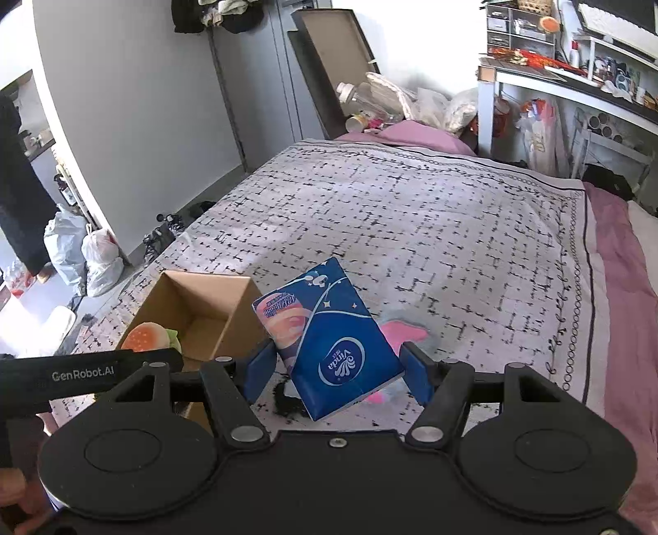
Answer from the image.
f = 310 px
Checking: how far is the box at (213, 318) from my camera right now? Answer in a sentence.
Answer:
The z-distance from the camera to the box at (213, 318) is 41.1 cm.
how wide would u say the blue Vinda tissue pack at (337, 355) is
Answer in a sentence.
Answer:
Measured across, the blue Vinda tissue pack at (337, 355) comes to 4.3 cm.
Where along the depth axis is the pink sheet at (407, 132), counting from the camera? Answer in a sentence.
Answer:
From the viewpoint of this photo, the pink sheet at (407, 132) is 76.6 cm away.
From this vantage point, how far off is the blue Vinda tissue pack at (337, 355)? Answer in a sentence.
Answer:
Seen from the camera, the blue Vinda tissue pack at (337, 355) lies at a depth of 12.6 cm.
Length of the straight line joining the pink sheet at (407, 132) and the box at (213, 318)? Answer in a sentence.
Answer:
The segment joining the pink sheet at (407, 132) and the box at (213, 318) has a length of 67.9 cm.
